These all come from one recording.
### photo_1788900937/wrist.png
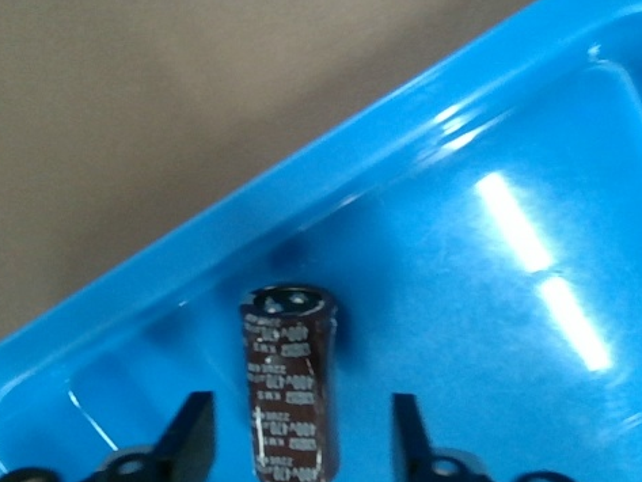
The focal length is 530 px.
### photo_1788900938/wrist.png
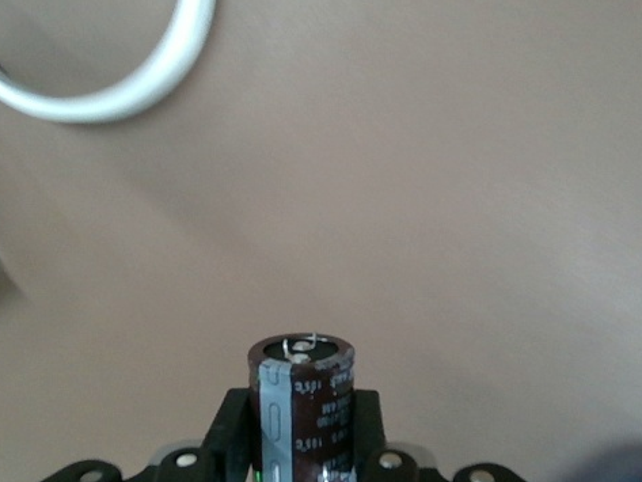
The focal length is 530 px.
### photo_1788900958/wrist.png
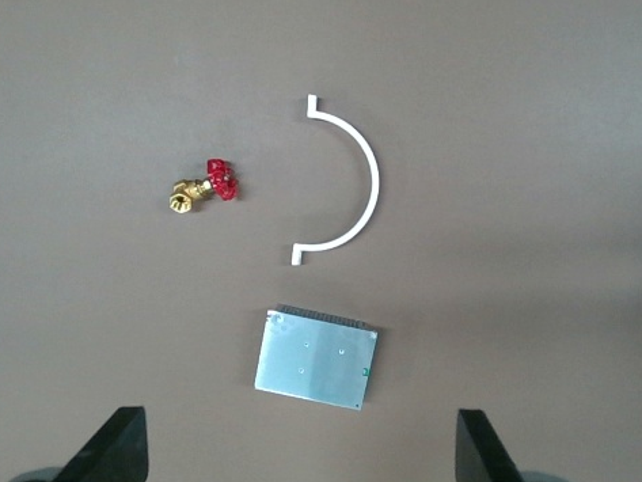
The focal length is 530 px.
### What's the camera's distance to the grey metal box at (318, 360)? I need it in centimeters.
62.0

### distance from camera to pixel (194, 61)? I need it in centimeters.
62.4

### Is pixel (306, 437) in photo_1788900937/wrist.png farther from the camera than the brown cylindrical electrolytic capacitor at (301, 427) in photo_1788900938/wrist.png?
yes

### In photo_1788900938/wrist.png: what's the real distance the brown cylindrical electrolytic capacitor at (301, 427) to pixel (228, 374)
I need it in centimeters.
21.7

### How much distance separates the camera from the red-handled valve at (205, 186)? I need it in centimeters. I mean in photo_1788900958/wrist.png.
61.3

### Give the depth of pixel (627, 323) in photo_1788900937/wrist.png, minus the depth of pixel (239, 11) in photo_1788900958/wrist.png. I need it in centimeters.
-44.0

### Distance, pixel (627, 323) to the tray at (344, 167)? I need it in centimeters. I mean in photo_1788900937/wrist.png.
11.5

